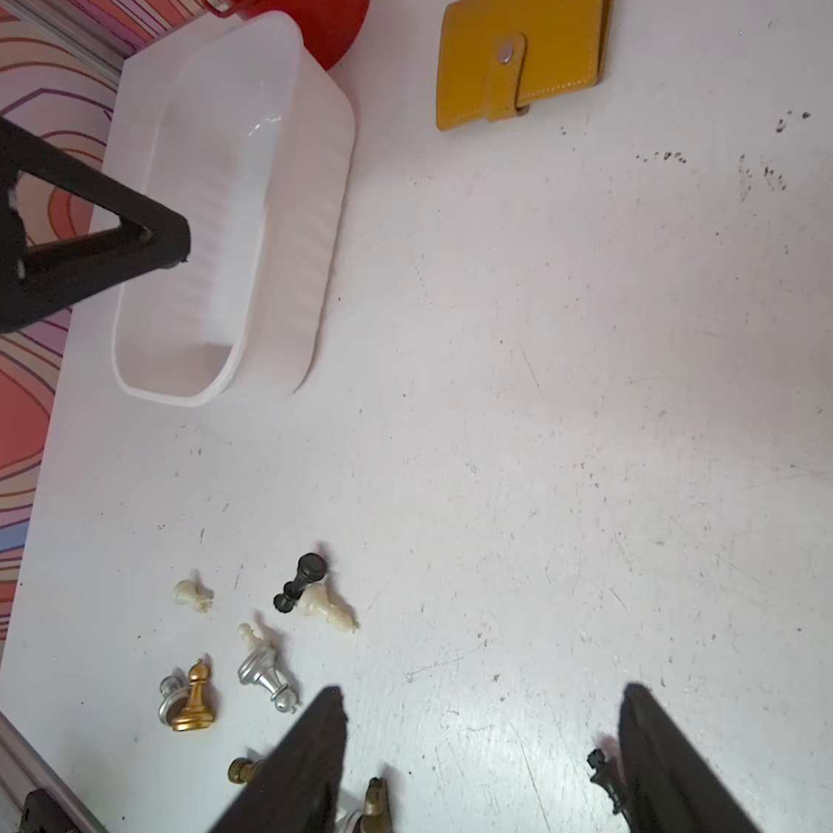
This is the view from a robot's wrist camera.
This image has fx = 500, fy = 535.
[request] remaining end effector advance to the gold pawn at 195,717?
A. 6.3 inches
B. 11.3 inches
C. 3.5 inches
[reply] A
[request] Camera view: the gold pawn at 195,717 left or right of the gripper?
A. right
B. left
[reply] B
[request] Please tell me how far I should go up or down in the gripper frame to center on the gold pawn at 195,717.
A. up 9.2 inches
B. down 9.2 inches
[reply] B
